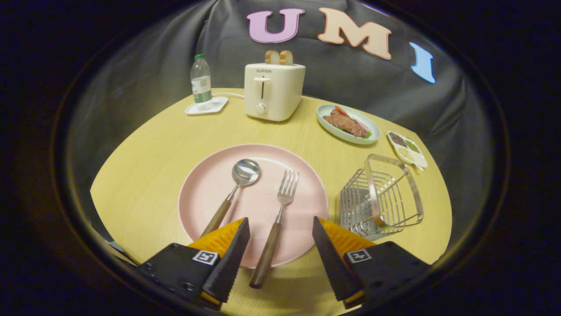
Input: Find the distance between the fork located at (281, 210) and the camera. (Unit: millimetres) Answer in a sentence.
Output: The z-distance from the camera to the fork located at (281, 210) is 193 millimeters.
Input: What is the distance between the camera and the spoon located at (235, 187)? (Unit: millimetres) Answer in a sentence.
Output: From the viewpoint of this photo, the spoon located at (235, 187) is 202 millimeters away.
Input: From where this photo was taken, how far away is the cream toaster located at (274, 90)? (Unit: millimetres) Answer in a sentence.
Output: The cream toaster located at (274, 90) appears at a camera distance of 286 millimeters.
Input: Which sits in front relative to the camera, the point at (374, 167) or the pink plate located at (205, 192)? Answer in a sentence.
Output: Between the point at (374, 167) and the pink plate located at (205, 192), the one that comes first in depth is the pink plate located at (205, 192).
